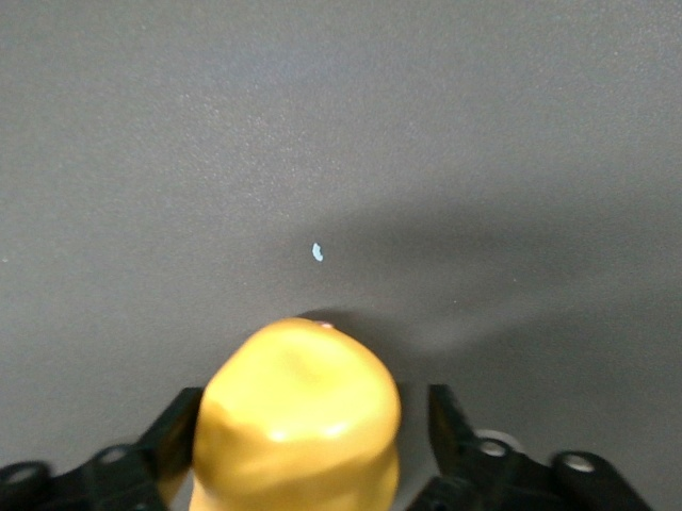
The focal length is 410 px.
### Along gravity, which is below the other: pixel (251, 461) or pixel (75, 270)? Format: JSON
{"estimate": "pixel (75, 270)"}

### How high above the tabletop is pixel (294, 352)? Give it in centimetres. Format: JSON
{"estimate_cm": 3}

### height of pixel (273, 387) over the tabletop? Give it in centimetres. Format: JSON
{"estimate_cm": 4}

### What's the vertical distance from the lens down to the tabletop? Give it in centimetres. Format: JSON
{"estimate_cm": 16}

